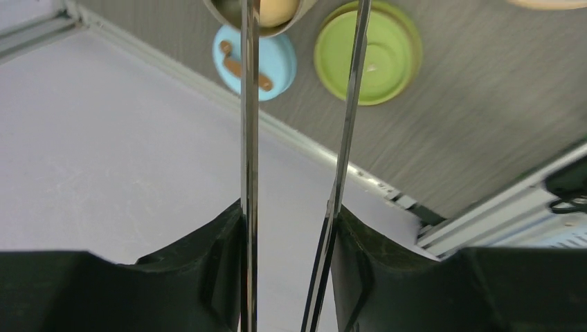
(1) How far is the blue lid at pixel (x=274, y=63) from where the picture was taken (centimetres)?
Solution: 35.7 cm.
(2) How far apart, point to point, are the green lid at pixel (x=387, y=55) and the blue lid at pixel (x=274, y=63) (centimetres)?
Solution: 13.0 cm.
(3) Distance of the green lid at pixel (x=387, y=55) from the lens (centimetres)?
Solution: 30.6 cm.
